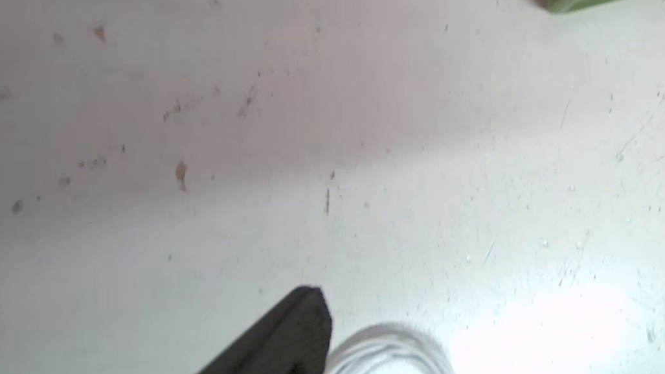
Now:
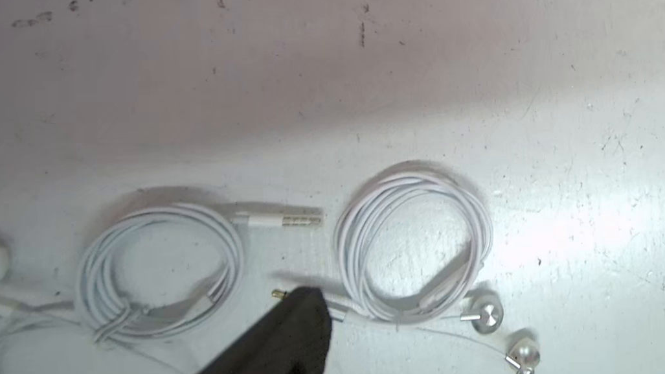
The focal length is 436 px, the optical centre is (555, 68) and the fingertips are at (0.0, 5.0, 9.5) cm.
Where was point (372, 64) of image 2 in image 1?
[336, 230]
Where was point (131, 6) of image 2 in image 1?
[84, 200]
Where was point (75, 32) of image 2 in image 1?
[16, 235]
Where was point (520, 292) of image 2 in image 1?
out of view
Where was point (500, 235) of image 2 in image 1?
out of view
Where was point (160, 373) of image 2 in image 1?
out of view
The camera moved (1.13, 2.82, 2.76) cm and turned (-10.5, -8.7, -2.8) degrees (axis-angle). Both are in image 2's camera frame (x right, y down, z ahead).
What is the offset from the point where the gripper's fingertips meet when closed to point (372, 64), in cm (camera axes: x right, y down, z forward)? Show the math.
In image 1: (336, 230)
Lens distortion: small, but non-square pixels can throw off triangulation
Estimated depth ~ 19.5 cm
Right of the camera = (x - centre x) * depth / focal length = (372 - 555) * 19.5 / 436 = -8.2 cm
Down from the camera = (y - centre y) * depth / focal length = (64 - 68) * 19.5 / 436 = -0.2 cm
Offset = (right, down, depth) - fingertips = (-8.2, -0.2, 19.5) - (0.0, 5.0, 9.5) = (-8.2, -5.2, 10.0) cm
Is that point where the fingertips would close? no
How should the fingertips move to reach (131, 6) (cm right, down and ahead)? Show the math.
In image 1: (84, 200)
Lens distortion: small
With the camera's turn undone = (84, 200) rotated by (10.5, 8.7, 2.8) degrees = (216, 87)
Disparity in x = 216 - 131 = 85 px
Pixels from centre = 216 - 555 = -339 px
Depth = (focal length * move right - pixels from centre * move ahead) / disparity = (436 * 1.13 - (-339) * 2.76) / 85 = (492.68 - (-935.64)) / 85 = 1428.32 / 85 = 16.8 cm
Right of the camera = (x - centre x) * depth / focal length = (131 - 555) * 16.8 / 436 = -16.3 cm
Down from the camera = (y - centre y) * depth / focal length = (6 - 68) * 16.8 / 436 = -2.4 cm
Offset = (right, down, depth) - fingertips = (-16.3, -2.4, 16.8) - (0.0, 5.0, 9.5) = (-16.3, -7.4, 7.3) cm
Is that point where the fingertips would close? no
